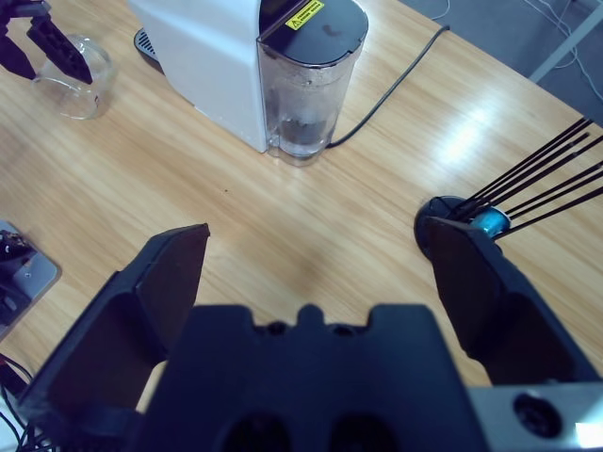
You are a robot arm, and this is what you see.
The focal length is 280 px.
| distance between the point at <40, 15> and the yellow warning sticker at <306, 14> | 10 in. |
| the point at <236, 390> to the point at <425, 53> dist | 23 in. |
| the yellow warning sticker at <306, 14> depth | 10 in. |
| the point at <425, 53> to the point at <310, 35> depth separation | 9 in. |
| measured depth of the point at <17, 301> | 12 in. |
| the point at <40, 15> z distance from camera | 10 in. |
